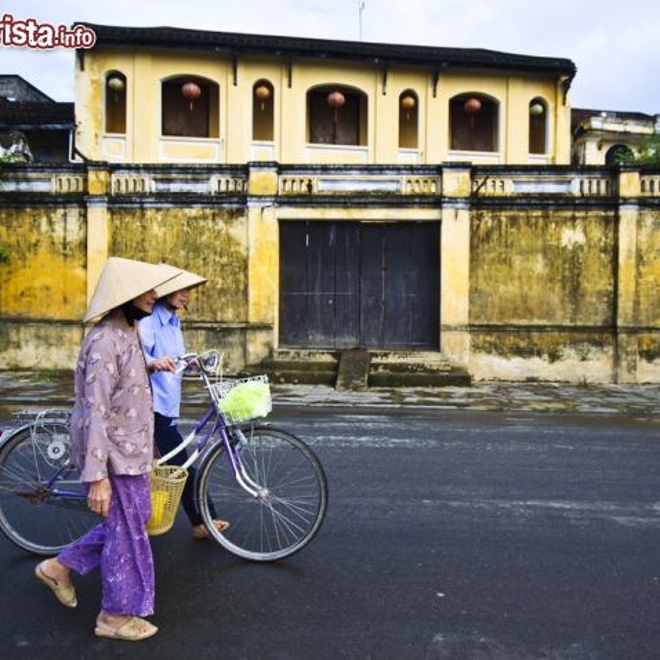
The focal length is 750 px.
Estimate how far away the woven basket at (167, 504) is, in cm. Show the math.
Endpoints: (169, 465), (161, 535)
Real size: about 39.8 cm
Size in the image = sqrt((169 - 161)^2 + (535 - 465)^2) = 70 px
Depth = focal length * real size / size in the image = 750 * 39.8 / 70 = 426.4 cm
